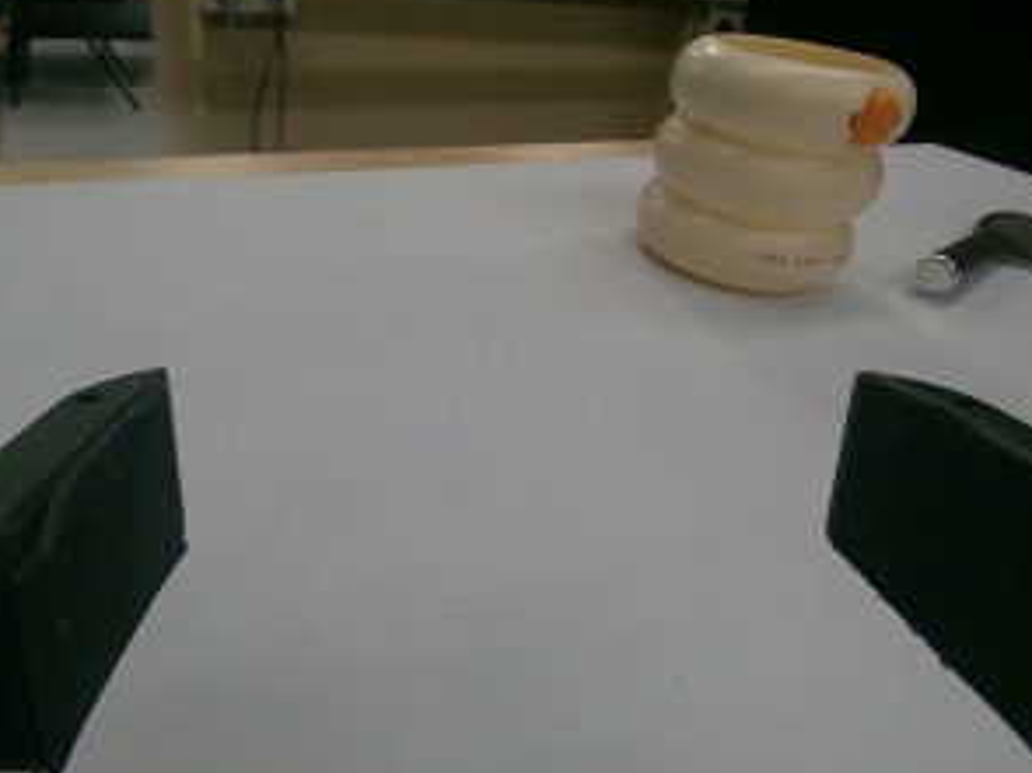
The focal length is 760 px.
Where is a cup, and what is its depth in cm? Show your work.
Location: (795, 106)
Endpoints: (656, 133), (876, 191)
Apparent span = sqrt((876 - 656)**2 + (191 - 133)**2) = 228 px
Physical span ~ 9.8 cm
Distance from the camera = focal length * physical span / apparent span = 760 * 9.8 / 228 = 32.7 cm
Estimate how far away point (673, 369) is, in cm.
29.4
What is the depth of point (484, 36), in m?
1.647
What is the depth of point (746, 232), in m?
0.338
